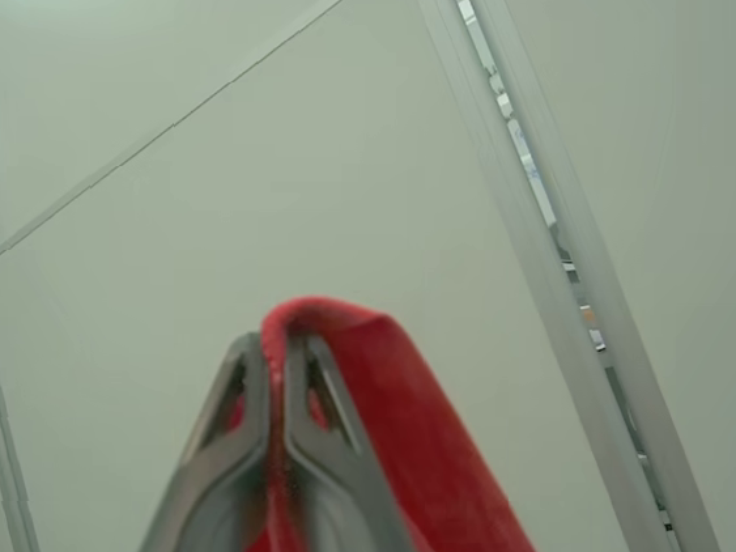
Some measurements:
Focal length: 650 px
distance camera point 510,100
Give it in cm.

around 68.0 cm

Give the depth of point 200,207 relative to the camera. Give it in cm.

around 82.8 cm

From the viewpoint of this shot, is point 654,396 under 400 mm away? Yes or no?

no

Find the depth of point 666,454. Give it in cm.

around 62.1 cm

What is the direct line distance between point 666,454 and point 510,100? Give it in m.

around 0.364 m

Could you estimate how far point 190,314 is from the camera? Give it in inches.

around 32.8 in

